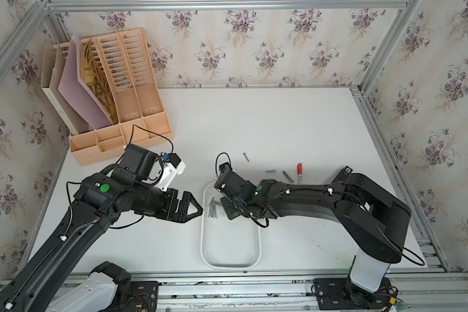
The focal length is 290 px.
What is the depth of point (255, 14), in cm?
103.5
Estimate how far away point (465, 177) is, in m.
0.812
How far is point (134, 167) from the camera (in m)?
0.564
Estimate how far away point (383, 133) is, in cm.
114.3
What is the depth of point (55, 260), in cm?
42.8
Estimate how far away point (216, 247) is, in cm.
82.5
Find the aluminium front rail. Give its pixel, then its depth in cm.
(201, 296), 76.3 cm
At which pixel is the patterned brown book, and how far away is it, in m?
(91, 63), 1.024 m
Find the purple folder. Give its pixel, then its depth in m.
(73, 90), 0.857 m
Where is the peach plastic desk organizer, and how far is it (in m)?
(126, 59), 1.093 m
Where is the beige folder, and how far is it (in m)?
(52, 73), 0.844 m
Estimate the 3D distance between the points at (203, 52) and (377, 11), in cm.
64.1
